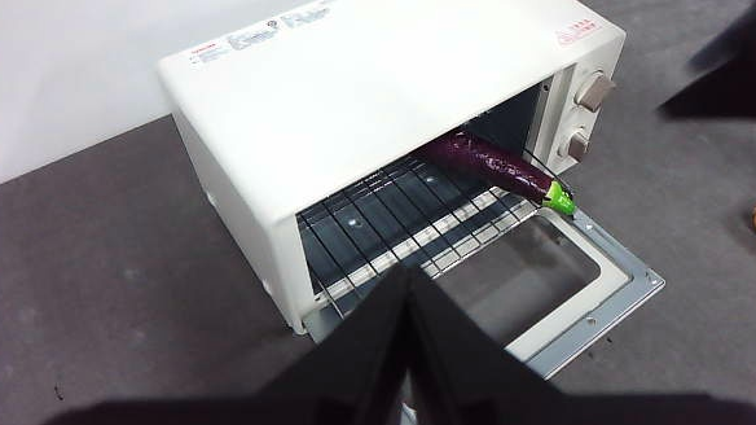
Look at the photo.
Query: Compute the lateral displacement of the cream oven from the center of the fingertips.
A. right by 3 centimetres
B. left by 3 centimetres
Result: B
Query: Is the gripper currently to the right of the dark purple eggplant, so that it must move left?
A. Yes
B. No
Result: B
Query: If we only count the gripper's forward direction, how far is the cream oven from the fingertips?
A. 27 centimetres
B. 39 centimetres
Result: B
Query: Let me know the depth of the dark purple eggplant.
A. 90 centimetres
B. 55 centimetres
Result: B
